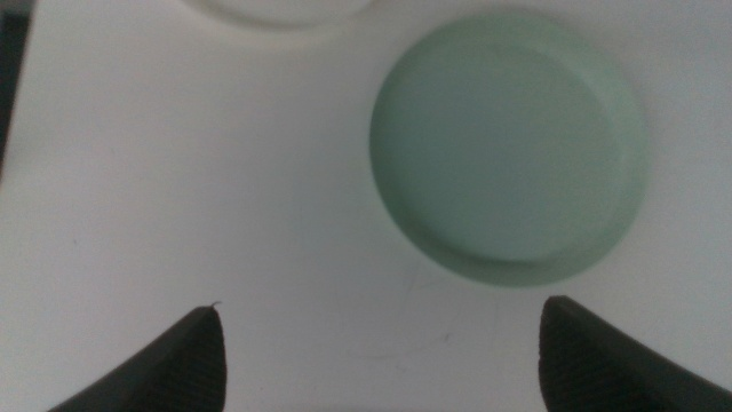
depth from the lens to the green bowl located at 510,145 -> 351 mm
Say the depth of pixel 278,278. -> 321 mm
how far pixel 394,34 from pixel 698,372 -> 301 mm
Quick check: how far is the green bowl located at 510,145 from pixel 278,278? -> 177 mm
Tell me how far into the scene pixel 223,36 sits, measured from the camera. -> 338 mm
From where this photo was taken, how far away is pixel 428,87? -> 352 mm
